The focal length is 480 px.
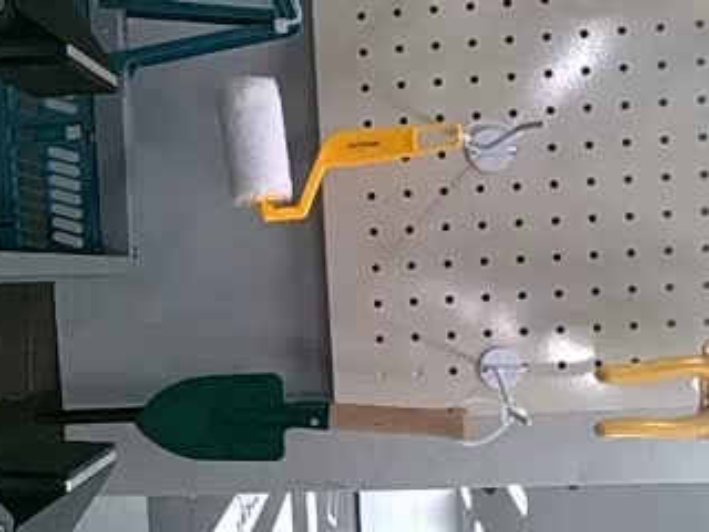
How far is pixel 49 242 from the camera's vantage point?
0.31 meters

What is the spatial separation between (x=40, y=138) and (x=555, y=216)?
1.224 feet

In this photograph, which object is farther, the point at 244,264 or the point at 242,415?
the point at 244,264

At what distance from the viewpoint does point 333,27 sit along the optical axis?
38.7cm

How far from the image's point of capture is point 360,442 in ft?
1.40

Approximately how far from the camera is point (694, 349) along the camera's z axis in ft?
1.25

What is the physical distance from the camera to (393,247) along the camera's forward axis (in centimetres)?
39.0

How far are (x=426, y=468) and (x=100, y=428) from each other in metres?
0.30

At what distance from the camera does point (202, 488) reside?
1.432 feet

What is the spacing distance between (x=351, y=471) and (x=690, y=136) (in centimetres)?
39.4

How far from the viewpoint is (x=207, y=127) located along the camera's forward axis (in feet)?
1.39

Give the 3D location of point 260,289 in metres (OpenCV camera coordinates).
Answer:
(-0.084, 0.021, 0.427)

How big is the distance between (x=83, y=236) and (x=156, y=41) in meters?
0.22

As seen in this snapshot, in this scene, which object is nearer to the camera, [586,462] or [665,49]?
[665,49]

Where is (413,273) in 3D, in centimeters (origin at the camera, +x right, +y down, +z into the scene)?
(4.7, 0.6, 38.9)

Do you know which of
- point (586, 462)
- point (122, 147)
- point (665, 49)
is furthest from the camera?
point (586, 462)

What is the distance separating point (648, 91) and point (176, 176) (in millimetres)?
397

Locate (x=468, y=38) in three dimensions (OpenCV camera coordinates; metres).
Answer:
(0.090, -0.181, 0.381)

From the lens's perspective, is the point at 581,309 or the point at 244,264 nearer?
the point at 581,309

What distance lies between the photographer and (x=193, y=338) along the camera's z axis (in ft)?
1.42

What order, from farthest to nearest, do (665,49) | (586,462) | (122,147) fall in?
(586,462), (665,49), (122,147)

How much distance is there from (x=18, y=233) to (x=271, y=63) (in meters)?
0.24

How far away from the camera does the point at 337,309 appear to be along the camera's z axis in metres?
0.39
